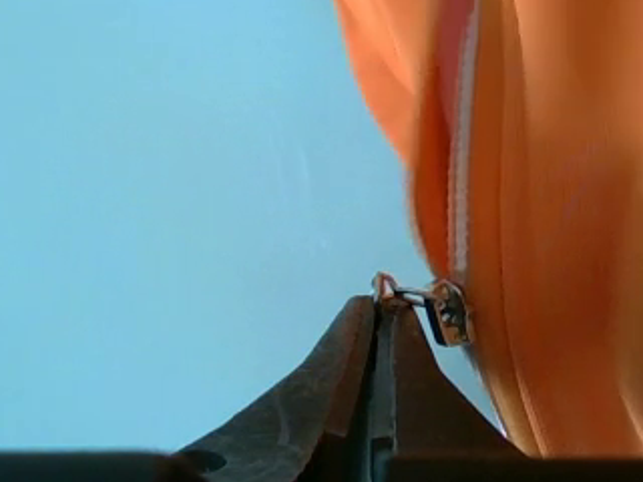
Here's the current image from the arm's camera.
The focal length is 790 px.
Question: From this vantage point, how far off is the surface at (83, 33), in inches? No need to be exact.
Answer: 27

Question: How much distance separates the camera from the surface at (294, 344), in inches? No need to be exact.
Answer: 29

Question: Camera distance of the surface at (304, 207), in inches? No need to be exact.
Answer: 28

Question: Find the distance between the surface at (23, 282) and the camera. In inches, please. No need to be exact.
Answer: 29

